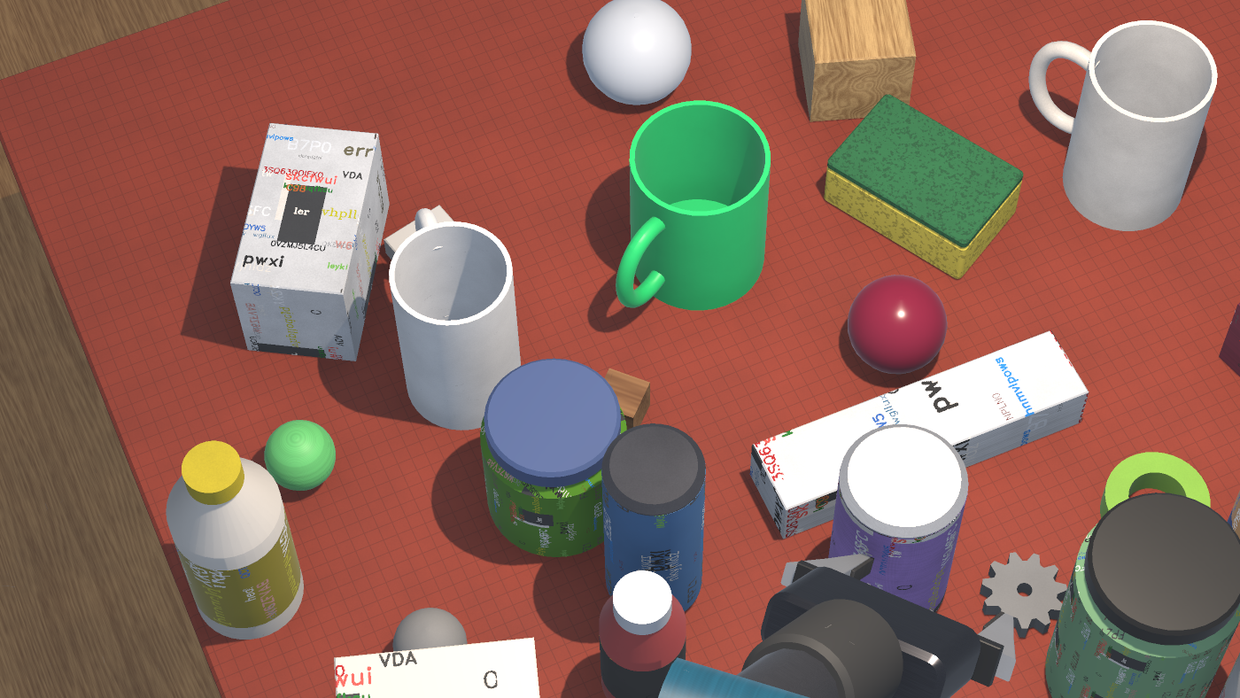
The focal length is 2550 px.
Seen from the camera, of the can at (902,510) and the block at (855,56) the further one is the block.
The depth of the box at (311,242) is 1.4 meters.
The ball at (637,50) is at a depth of 1.5 meters.
In this image, the depth of the surface at (77,94) is roughly 1.6 meters.
The surface at (725,298) is at a depth of 1.5 meters.
The camera sees the surface at (648,479) at a depth of 1.3 meters.
The range from the camera to the surface at (205,353) is 1.5 meters.
The surface at (763,665) appears at a camera distance of 1.1 meters.
